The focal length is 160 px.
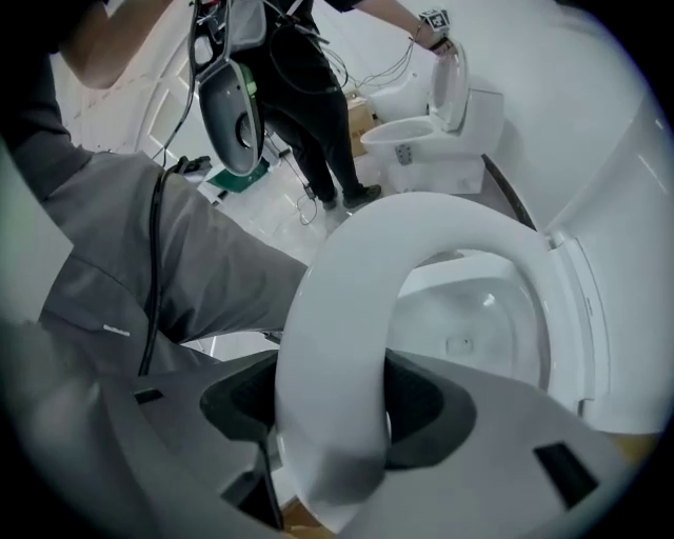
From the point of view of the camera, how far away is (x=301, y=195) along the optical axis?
1427mm

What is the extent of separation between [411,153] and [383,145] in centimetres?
13.8

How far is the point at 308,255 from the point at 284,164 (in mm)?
1906

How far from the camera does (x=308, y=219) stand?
1217 mm

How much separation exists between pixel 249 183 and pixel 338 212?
208.7cm

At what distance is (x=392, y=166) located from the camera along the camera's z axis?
74.5 cm

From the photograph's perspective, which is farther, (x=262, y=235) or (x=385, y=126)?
(x=262, y=235)

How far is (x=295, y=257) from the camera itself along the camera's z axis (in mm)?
1092

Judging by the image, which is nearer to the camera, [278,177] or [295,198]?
[295,198]

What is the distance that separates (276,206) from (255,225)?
0.302m

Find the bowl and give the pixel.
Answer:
[475,315]

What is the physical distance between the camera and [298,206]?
4.444 ft

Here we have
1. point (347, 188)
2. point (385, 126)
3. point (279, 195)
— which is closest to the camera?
point (385, 126)

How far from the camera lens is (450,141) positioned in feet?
1.682

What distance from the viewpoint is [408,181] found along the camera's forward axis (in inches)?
30.78

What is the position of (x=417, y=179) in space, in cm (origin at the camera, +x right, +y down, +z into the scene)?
(45.8, -52.7, 77.1)

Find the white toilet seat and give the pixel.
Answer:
(338, 346)

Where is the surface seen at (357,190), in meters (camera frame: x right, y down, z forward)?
(0.145, -0.571, 1.024)

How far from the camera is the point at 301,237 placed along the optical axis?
3.789ft
